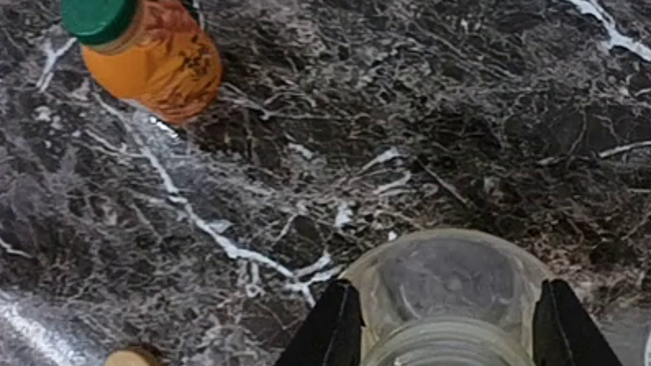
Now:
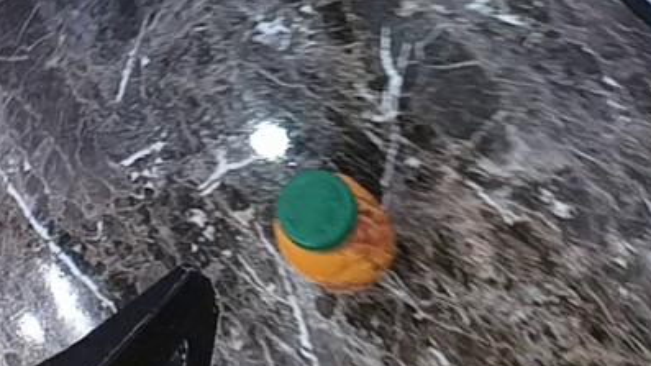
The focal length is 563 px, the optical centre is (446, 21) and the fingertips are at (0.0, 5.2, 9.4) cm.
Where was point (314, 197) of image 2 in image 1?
out of view
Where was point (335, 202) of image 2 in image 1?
out of view
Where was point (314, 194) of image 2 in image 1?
out of view
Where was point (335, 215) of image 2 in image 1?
out of view
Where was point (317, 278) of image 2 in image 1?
[146, 102]
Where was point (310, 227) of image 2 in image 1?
[93, 15]
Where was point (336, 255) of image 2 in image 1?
[136, 47]
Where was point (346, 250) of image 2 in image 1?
[143, 39]
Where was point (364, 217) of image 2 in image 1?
[152, 2]
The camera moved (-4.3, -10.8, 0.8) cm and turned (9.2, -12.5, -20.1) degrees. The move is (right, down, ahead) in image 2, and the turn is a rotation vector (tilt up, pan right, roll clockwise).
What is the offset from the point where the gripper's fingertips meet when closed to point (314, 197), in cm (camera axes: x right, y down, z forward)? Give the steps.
Same point in image 1: out of view, so can't triangulate
Depth by eye ≈ 25.6 cm
Right of the camera ≈ -6.4 cm
Down from the camera ≈ 8.5 cm
Offset = (right, down, depth) - fingertips = (-6.4, 8.5, 25.6) - (0.0, 5.2, 9.4) = (-6.4, 3.3, 16.2) cm
Would the fingertips close on that exact spot? no
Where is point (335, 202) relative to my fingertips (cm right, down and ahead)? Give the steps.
Same point in image 1: out of view, so can't triangulate
Depth by eye ≈ 25.5 cm
Right of the camera ≈ -5.3 cm
Down from the camera ≈ 8.6 cm
Offset = (right, down, depth) - fingertips = (-5.3, 8.6, 25.5) - (0.0, 5.2, 9.4) = (-5.3, 3.4, 16.1) cm
Would the fingertips close on that exact spot? no
